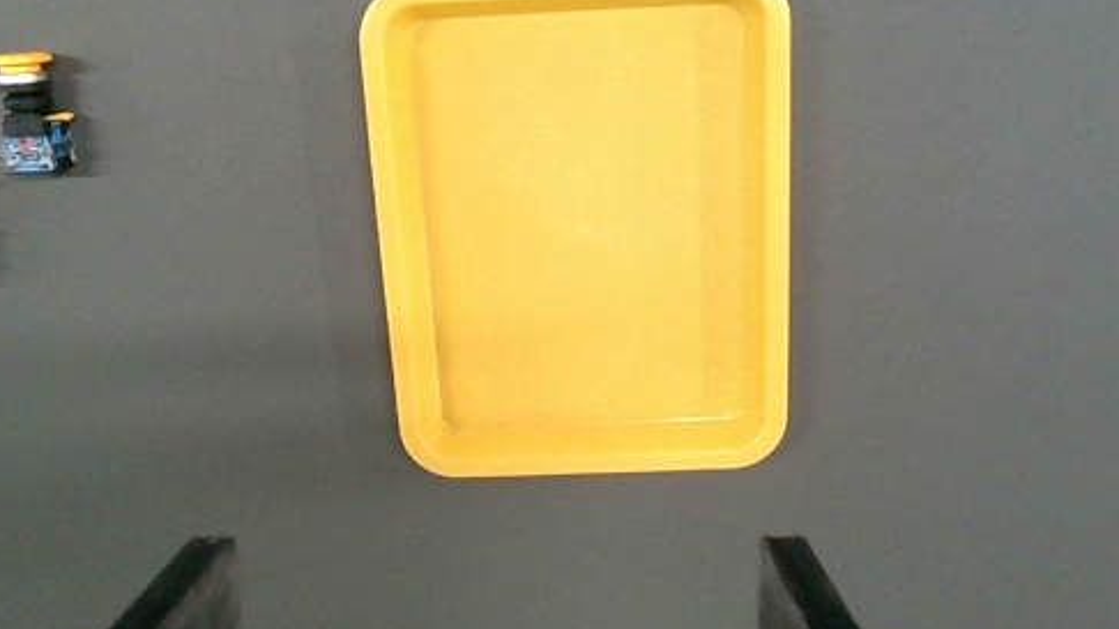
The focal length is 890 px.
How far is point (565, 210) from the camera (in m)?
0.602
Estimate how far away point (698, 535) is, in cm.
65.8
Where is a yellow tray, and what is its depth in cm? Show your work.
Pixel: (590, 217)
Opposite edges: (379, 230), (790, 213)
Span in the image = sqrt((790 - 379)^2 + (230 - 213)^2) = 411 px
Actual span: about 26.5 cm
Distance = focal length * actual span / span in the image = 890 * 26.5 / 411 = 57.4 cm
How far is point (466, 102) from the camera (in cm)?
58.6
